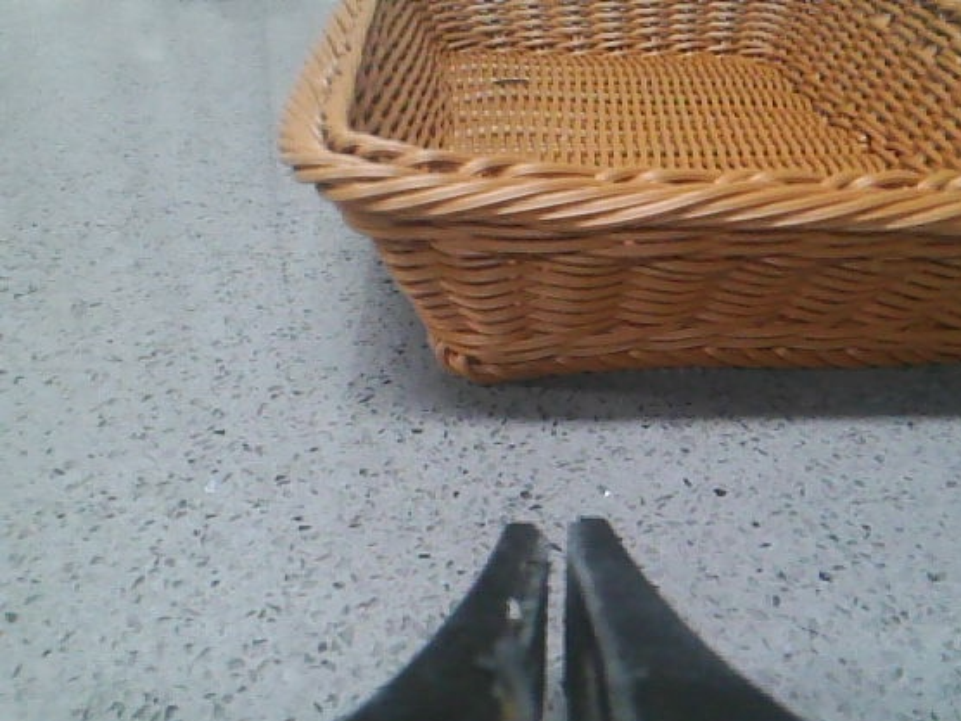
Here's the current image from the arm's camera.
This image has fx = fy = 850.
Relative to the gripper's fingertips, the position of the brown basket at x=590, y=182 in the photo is higher.
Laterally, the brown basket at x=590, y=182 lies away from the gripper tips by 9 mm to the right.
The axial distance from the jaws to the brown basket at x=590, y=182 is 75 mm.
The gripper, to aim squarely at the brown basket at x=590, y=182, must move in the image up.
